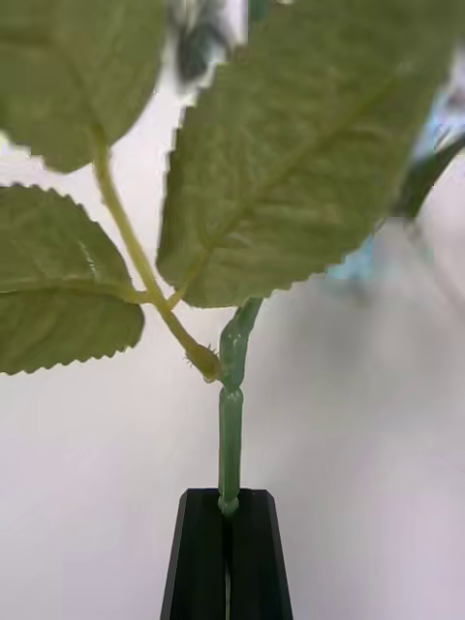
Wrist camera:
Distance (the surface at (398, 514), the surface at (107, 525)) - 22.1cm
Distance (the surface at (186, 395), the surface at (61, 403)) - 8.2cm
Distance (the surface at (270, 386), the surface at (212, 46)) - 34.6cm
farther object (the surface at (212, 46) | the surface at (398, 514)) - the surface at (212, 46)
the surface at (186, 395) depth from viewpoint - 27.1cm
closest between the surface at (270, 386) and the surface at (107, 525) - the surface at (107, 525)
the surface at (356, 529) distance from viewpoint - 28.2cm
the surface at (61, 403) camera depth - 24.2cm
